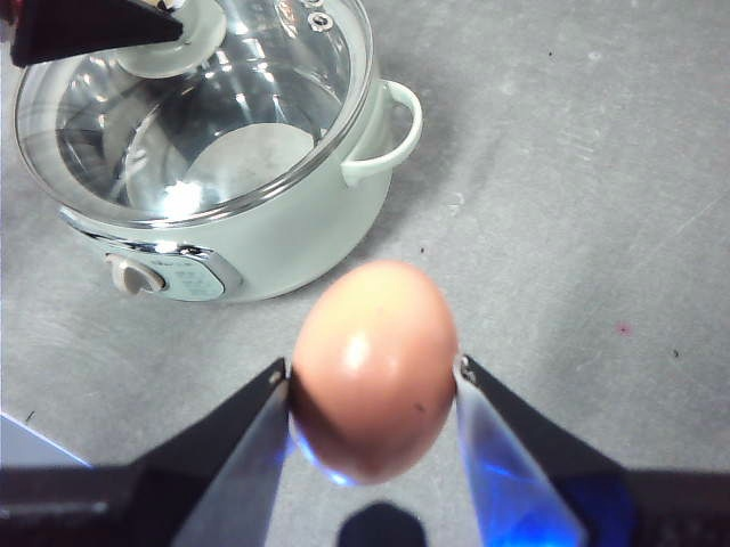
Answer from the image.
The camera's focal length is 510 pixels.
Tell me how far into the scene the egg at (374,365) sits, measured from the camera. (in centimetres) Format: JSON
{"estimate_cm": 11.2}
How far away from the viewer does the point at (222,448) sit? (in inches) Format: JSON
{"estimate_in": 3.3}
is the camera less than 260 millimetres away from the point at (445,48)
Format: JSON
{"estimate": false}
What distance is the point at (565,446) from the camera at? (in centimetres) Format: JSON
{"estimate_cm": 8.8}
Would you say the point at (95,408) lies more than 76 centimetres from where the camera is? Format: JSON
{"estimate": false}
